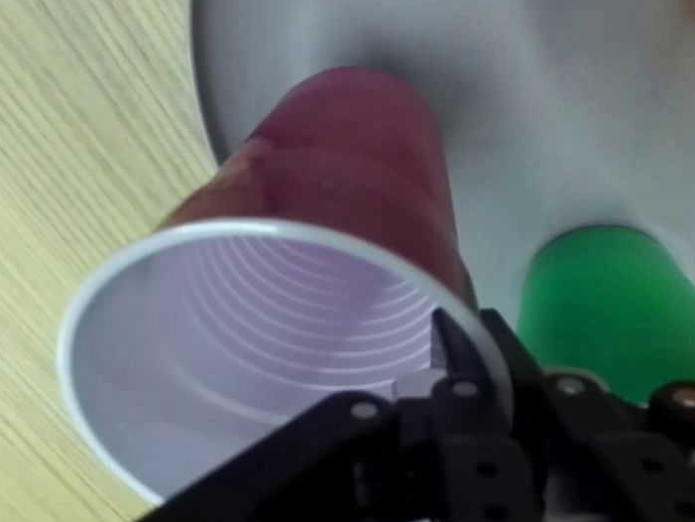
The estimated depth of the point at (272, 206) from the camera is 13 cm.
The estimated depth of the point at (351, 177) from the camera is 15 cm.
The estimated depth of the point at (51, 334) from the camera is 34 cm.
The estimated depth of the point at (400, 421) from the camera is 12 cm.
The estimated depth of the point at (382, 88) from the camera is 22 cm.
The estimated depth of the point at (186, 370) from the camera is 18 cm.
